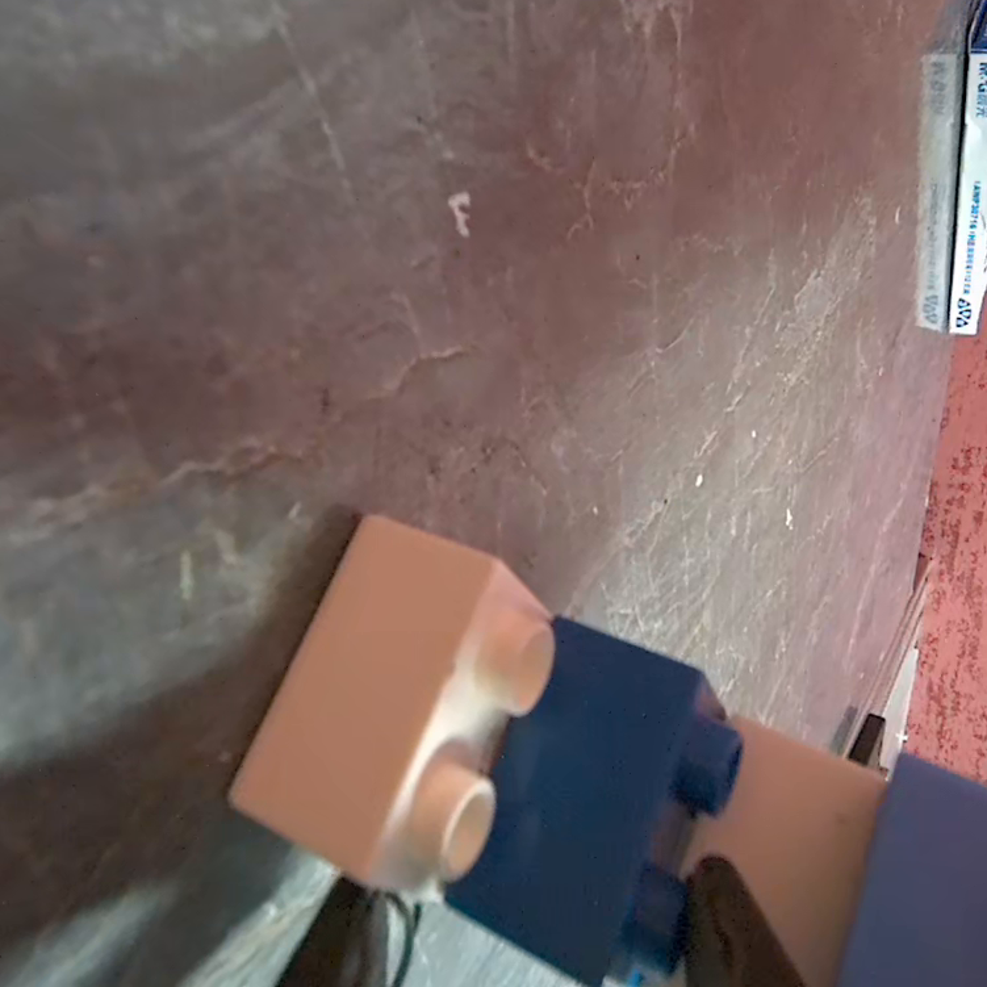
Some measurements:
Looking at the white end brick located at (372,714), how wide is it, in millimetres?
23 mm
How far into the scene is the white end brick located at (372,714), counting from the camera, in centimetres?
9.0 cm
